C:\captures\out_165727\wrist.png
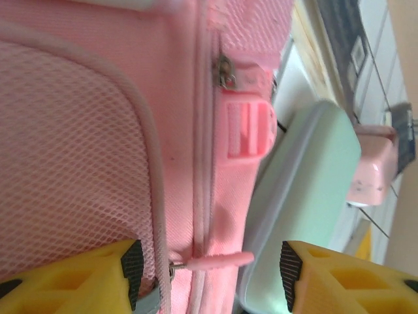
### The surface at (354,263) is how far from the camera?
Looks like 7.2 cm.

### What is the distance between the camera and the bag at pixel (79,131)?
Depth: 7.4 cm.

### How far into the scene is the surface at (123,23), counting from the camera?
I'd estimate 8.3 cm.

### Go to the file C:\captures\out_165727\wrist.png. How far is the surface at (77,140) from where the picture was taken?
7.4 cm from the camera.

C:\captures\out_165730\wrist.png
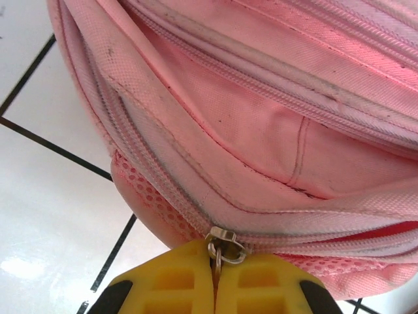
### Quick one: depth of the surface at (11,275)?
Depth: 15.0 cm.

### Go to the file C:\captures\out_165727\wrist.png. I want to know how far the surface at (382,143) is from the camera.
Close to 28.2 cm.

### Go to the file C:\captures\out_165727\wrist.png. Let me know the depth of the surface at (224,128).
Depth: 11.1 cm.

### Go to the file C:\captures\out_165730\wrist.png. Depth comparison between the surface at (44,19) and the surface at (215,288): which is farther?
The surface at (44,19) sits farther back.

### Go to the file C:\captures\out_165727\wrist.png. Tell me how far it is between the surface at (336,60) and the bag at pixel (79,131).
Roughly 28.0 cm in a straight line.

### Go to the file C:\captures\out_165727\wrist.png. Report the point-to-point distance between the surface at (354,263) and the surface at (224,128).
About 6.7 cm.

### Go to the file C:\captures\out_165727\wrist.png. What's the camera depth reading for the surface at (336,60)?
Roughly 27.1 cm from the viewpoint.

